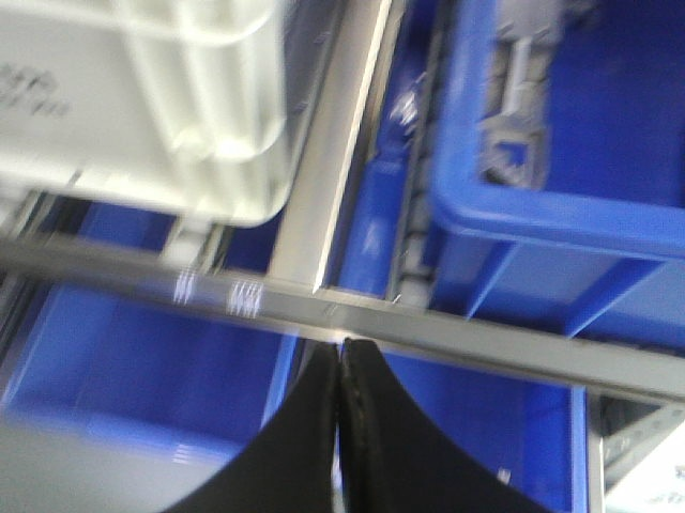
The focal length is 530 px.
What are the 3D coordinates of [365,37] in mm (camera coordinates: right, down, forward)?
(21, -169, 450)

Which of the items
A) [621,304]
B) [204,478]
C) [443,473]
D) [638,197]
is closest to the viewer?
[443,473]

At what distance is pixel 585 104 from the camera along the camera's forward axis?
0.48 metres

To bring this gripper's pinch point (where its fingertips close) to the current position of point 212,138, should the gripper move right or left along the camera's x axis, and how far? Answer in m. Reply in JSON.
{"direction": "left", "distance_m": 0.071}

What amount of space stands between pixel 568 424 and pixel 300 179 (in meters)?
0.50

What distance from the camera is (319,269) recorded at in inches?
13.89

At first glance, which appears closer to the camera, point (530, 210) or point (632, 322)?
point (530, 210)

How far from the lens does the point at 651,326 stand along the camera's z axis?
340 millimetres

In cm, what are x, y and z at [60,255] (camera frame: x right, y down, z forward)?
(-19.3, 1.1, 37.3)

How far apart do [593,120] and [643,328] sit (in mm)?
208

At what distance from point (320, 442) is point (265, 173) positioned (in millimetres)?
280

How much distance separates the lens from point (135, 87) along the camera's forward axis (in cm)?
28.1

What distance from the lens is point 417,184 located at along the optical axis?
1.305 feet

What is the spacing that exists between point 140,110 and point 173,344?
65.2 cm

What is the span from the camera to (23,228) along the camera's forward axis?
0.39 m

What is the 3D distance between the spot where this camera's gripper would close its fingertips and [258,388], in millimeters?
791

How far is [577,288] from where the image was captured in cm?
30.1

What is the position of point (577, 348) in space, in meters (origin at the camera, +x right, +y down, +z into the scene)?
(0.154, 0.071, 0.350)

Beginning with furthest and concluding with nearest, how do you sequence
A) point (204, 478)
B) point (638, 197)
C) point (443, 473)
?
point (204, 478) → point (638, 197) → point (443, 473)

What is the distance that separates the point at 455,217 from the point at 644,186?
0.29 meters

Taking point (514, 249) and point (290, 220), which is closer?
point (514, 249)

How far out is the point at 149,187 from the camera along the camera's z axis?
365 millimetres

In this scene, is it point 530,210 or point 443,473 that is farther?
point 530,210

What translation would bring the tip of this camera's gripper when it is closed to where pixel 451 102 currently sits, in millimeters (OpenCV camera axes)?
(51, -94, 128)

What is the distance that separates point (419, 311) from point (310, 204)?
0.10 m

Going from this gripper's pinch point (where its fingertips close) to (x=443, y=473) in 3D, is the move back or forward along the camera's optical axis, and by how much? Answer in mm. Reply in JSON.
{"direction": "back", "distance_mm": 54}

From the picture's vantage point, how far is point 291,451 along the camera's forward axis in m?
0.07
